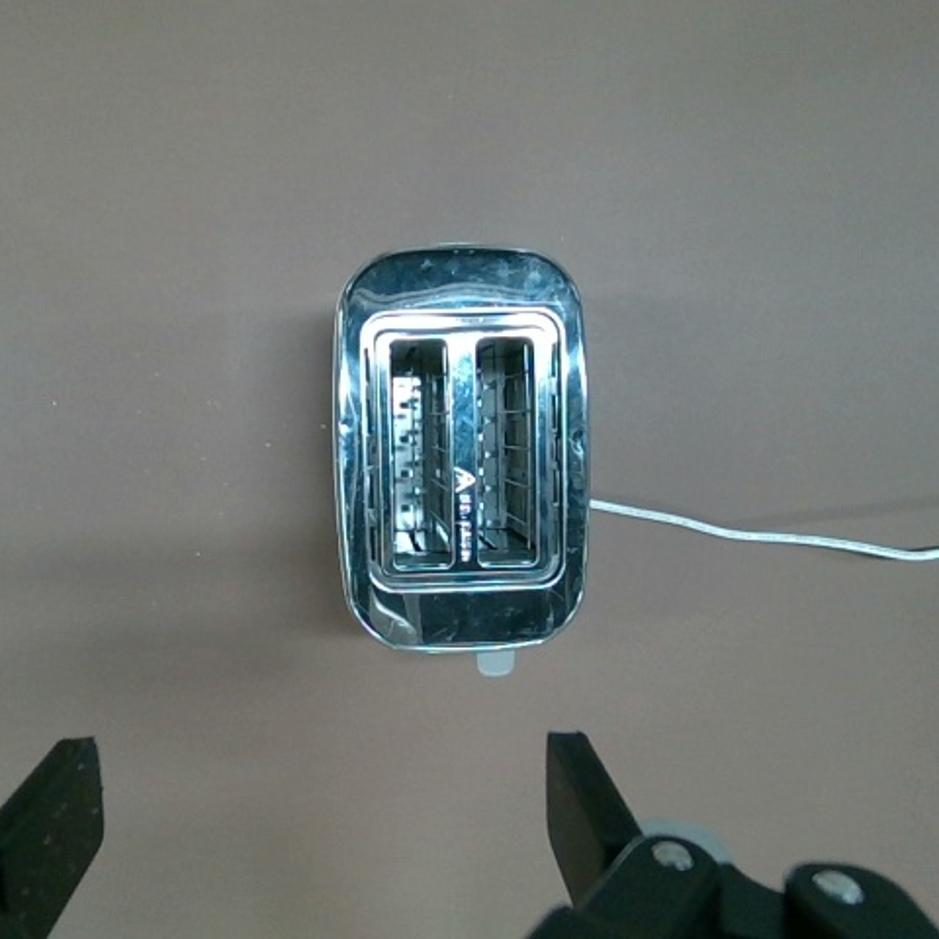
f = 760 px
depth to the toaster = 0.465 m
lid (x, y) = no lid in this image
